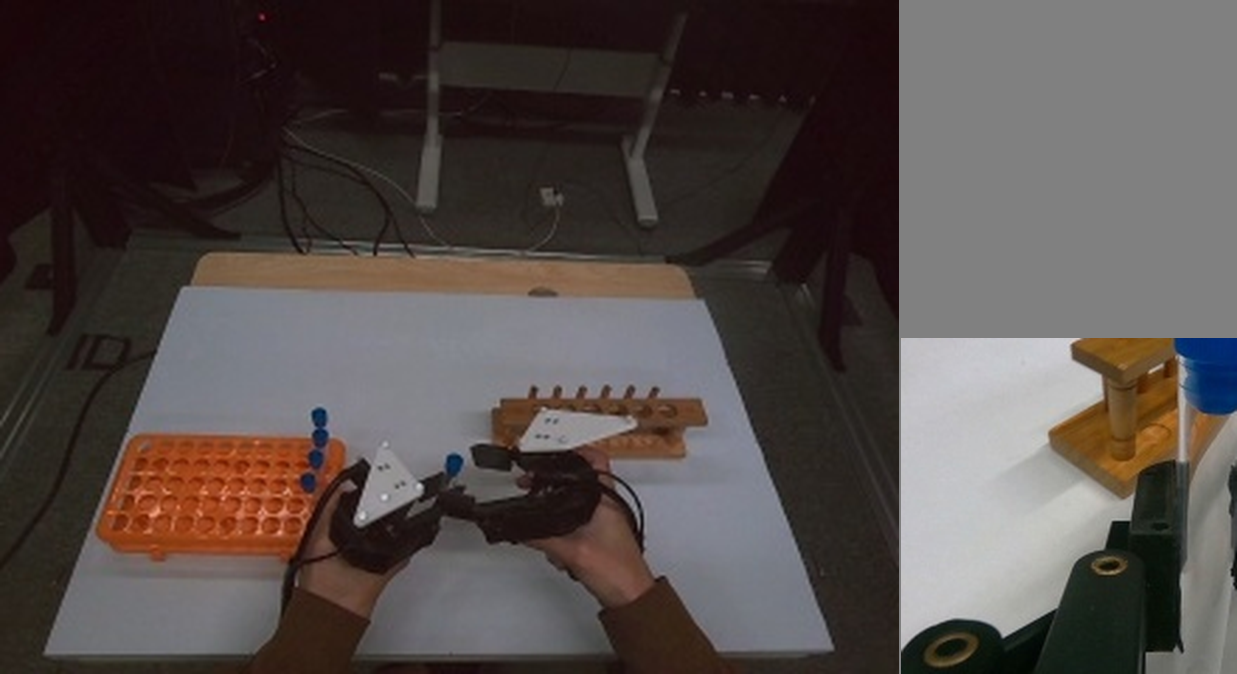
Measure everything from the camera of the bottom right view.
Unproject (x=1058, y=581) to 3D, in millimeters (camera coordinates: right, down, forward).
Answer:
(-4, 37, 222)

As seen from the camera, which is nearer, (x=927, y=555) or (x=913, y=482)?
(x=927, y=555)

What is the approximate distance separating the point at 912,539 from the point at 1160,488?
19.4cm

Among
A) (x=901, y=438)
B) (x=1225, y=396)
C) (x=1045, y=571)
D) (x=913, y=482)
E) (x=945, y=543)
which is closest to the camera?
(x=1225, y=396)

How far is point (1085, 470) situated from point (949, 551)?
0.286 feet

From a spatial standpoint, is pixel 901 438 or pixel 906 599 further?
pixel 901 438

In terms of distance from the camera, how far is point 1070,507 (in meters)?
0.254

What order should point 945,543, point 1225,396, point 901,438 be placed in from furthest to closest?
point 901,438, point 945,543, point 1225,396

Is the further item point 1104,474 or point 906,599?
point 1104,474

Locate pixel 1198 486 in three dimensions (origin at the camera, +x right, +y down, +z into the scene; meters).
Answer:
(0.022, -0.003, 0.071)

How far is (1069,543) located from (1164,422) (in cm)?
10.2

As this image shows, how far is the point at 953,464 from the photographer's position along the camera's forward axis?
11.43 inches

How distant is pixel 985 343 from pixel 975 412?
103 mm

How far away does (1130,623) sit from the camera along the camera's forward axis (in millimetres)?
59

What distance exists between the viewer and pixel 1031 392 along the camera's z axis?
13.26 inches

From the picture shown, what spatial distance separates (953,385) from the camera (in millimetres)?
353

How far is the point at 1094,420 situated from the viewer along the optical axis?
283mm

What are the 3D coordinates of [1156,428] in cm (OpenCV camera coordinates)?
(5.6, -4.9, 27.0)

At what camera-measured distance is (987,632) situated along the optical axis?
6.6cm

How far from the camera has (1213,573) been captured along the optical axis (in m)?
0.082

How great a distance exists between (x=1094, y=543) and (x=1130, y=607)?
0.173 m

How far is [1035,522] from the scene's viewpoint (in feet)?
0.822
